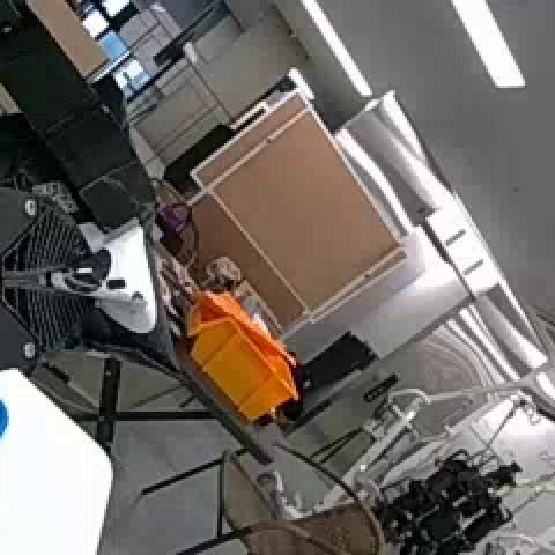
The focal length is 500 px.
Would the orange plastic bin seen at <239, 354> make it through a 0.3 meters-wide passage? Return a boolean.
True

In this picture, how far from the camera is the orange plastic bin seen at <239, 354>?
135.7 centimeters

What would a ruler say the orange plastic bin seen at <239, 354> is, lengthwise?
35.4 centimeters

